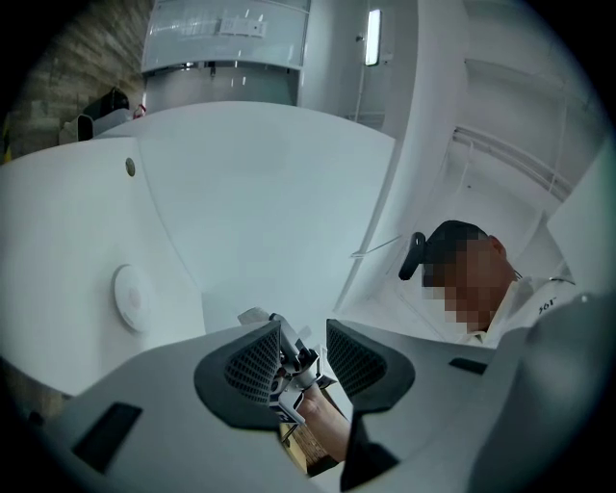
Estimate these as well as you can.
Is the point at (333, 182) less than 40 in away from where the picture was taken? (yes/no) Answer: Yes.
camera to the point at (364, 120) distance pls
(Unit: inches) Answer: Roughly 62.0 in.
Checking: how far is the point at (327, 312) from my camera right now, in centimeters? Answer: Roughly 181.7 cm.
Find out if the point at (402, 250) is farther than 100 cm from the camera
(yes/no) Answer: Yes.
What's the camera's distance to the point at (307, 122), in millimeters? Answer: Roughly 483 mm.
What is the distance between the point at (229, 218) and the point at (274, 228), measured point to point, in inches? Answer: Roughly 8.7 in.
